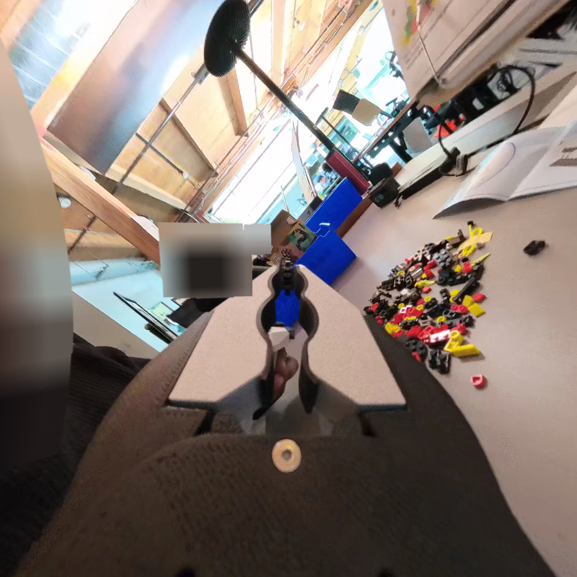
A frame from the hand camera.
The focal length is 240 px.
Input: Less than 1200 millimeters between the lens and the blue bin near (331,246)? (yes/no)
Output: Yes
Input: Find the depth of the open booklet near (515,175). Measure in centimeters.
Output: 28.0 centimeters
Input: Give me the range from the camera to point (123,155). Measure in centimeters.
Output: 341.1 centimeters
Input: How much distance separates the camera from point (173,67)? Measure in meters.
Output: 2.198 meters
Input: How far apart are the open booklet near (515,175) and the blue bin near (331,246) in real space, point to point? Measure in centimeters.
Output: 33.9 centimeters
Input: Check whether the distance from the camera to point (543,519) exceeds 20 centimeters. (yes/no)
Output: No
